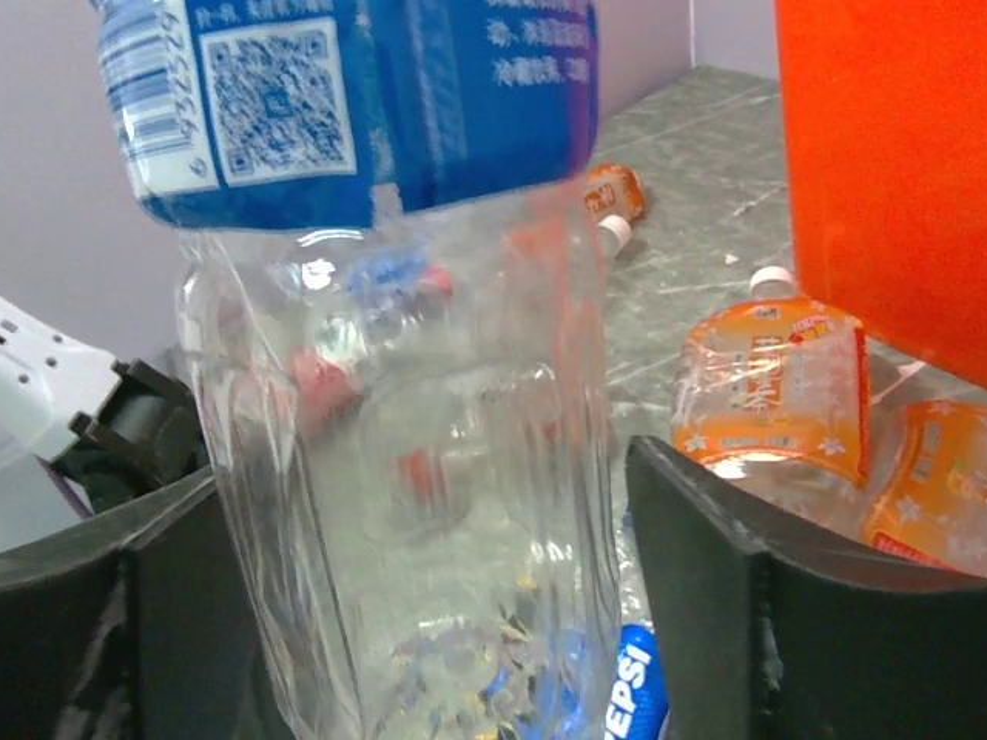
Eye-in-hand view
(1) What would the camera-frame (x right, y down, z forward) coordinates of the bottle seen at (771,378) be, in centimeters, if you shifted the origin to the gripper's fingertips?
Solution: (16.8, -1.2, 23.2)
